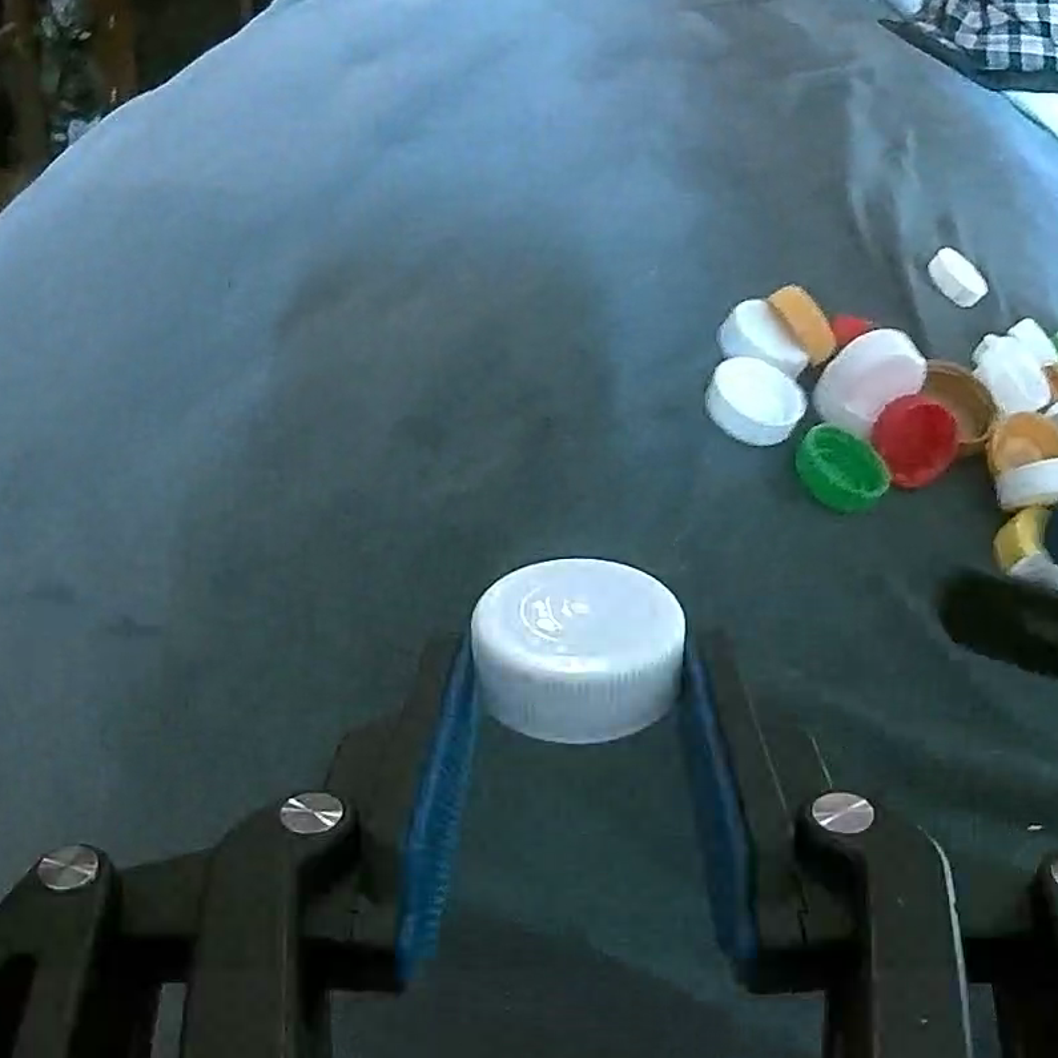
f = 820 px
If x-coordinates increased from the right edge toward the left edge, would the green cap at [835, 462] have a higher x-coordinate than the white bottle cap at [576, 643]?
no
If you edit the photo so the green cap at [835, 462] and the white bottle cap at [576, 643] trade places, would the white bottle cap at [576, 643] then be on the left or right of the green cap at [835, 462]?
right
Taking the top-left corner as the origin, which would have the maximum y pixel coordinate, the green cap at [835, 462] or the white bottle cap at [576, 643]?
the white bottle cap
